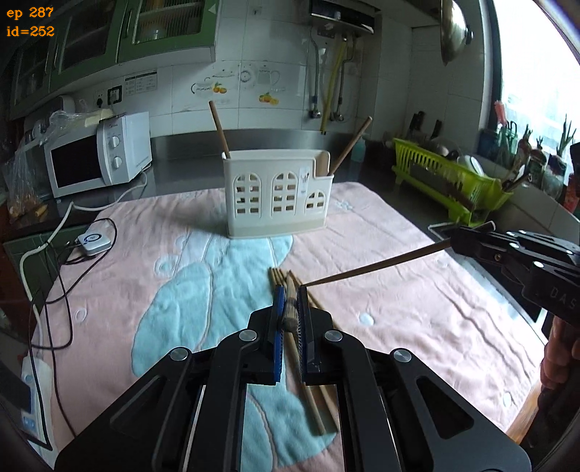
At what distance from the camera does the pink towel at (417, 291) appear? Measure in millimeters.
307
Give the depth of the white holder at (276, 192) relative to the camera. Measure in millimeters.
366
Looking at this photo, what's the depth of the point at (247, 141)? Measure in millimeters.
1029
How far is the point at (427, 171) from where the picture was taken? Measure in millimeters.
641
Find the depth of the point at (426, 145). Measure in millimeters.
726
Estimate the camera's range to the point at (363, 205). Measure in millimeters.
555
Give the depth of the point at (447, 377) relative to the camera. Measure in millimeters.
178
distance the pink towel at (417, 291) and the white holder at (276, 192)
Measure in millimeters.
281
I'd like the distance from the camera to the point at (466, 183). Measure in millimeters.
517
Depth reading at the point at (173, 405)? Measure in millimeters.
42
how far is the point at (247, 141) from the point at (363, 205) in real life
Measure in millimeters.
736
